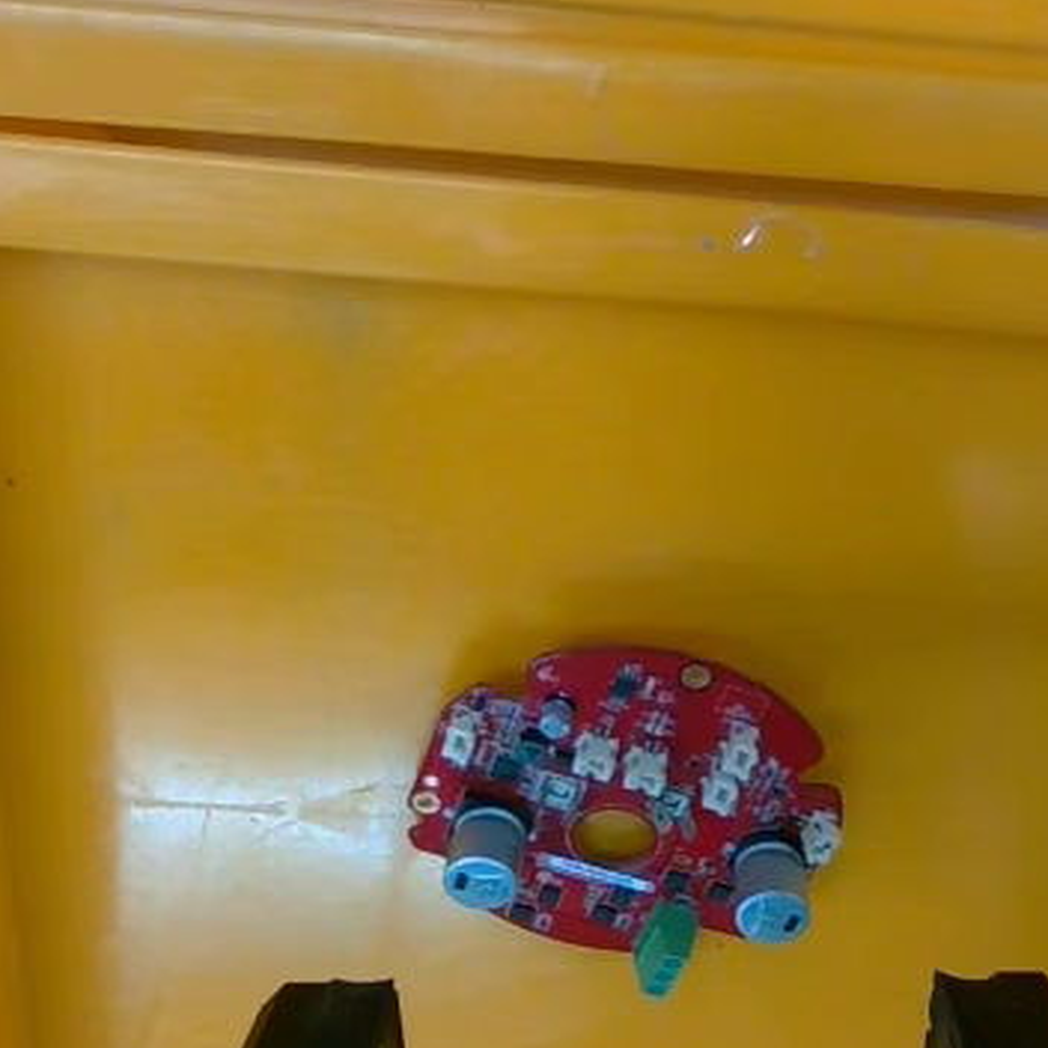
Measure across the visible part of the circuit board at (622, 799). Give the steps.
Actual size ≈ 9.2 cm
Edges: (412, 799), (838, 799)
Size in pixels = 838 - 412 = 426 px
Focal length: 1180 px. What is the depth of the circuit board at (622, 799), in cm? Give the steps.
Depth = focal length * actual size / size in pixels = 1180 * 9.2 / 426 = 25.5 cm
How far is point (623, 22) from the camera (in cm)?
20.5
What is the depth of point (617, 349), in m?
0.226
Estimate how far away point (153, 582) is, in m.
0.238
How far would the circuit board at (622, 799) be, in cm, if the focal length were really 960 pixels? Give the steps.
Depth = focal length * actual size / size in pixels = 960 * 9.2 / 426 = 20.7 cm
